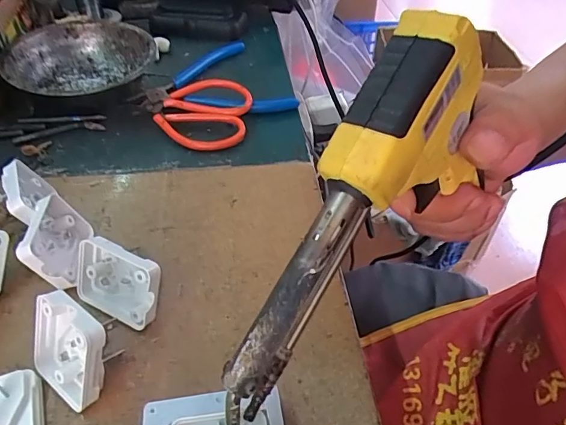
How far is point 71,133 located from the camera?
38.1 cm

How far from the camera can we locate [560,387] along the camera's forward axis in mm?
233

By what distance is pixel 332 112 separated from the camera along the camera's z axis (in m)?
0.52

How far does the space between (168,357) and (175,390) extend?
0.02m

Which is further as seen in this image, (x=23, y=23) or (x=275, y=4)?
(x=275, y=4)

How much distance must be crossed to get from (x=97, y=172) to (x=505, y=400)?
31.5 cm

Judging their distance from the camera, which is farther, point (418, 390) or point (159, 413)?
point (418, 390)

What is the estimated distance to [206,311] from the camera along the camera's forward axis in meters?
0.26

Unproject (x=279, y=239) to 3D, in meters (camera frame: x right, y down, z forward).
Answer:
(-0.002, 0.018, 0.300)

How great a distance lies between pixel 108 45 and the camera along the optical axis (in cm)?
45.1

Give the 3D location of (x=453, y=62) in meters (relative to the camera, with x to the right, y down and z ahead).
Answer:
(0.066, -0.058, 0.178)

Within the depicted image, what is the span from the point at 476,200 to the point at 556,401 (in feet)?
0.36

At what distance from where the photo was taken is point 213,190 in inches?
13.06

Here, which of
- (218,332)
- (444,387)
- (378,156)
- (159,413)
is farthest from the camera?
(444,387)

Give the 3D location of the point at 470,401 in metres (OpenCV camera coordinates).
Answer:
(0.119, 0.120, 0.290)

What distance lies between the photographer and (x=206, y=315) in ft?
0.84

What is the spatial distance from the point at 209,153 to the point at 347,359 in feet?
0.66

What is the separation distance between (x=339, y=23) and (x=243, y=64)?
23.3 centimetres

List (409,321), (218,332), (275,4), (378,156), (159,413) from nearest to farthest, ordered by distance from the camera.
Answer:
(378,156) < (159,413) < (218,332) < (409,321) < (275,4)

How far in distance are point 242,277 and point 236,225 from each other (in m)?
0.04

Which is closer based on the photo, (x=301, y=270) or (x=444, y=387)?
(x=301, y=270)

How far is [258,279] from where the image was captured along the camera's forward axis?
276 mm

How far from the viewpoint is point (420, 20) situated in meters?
0.18
